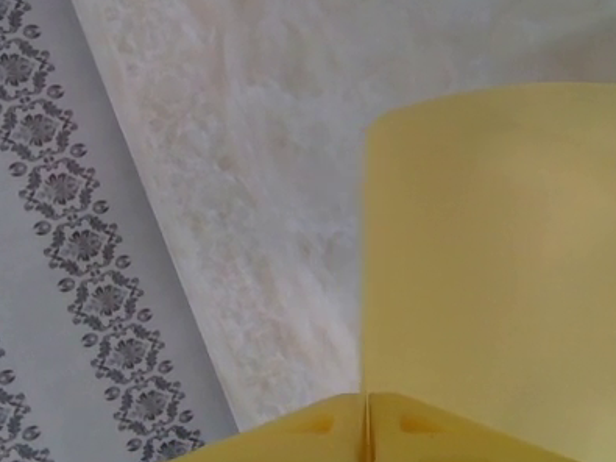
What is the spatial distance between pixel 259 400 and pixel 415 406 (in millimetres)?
432

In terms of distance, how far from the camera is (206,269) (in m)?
0.491

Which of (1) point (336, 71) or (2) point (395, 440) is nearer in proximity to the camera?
(2) point (395, 440)

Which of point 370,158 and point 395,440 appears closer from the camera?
point 395,440

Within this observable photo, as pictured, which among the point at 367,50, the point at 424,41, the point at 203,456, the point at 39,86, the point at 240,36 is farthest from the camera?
the point at 39,86

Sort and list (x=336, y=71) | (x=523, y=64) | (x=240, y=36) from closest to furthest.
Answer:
(x=523, y=64) → (x=336, y=71) → (x=240, y=36)

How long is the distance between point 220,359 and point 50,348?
0.166 m

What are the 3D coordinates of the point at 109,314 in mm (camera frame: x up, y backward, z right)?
(-81, -628, -193)

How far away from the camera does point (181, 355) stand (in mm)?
654

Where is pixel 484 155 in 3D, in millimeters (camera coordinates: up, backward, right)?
(18, -146, 43)

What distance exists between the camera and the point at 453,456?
0.071m

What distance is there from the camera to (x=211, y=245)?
1.460 feet

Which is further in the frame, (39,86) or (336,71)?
(39,86)

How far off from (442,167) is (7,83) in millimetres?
530

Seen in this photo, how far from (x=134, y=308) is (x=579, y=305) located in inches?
21.90

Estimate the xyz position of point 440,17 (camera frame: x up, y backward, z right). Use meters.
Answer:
(0.052, -0.143, 0.032)

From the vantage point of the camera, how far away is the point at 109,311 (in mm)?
628

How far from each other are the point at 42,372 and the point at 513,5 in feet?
1.965

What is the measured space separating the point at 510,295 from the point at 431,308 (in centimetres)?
4.0

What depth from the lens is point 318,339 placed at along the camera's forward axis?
316 mm

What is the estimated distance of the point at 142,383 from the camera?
2.119 ft

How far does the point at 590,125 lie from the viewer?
115mm

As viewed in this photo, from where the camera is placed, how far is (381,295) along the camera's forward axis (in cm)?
22.3
